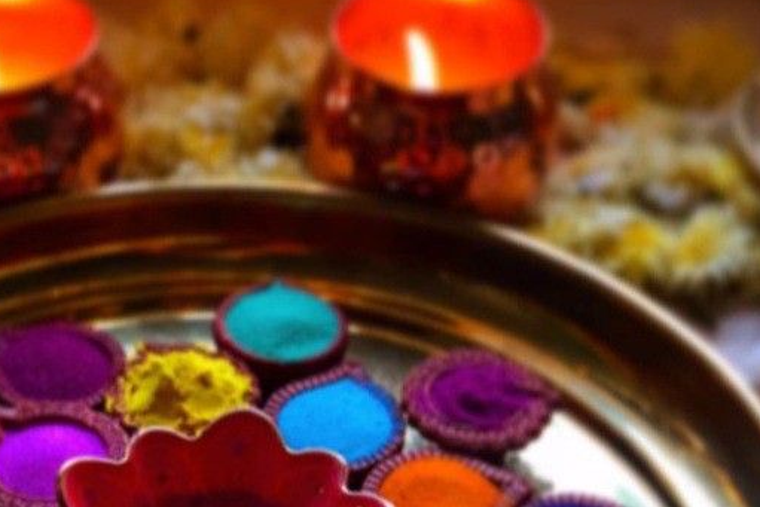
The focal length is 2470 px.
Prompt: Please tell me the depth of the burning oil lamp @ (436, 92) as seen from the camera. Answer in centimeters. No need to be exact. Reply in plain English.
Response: From the lens, the burning oil lamp @ (436, 92) is about 75 centimeters away.

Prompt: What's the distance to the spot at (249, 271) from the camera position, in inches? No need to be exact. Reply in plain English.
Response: The spot at (249, 271) appears at a camera distance of 30 inches.

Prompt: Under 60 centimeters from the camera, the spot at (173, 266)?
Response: no

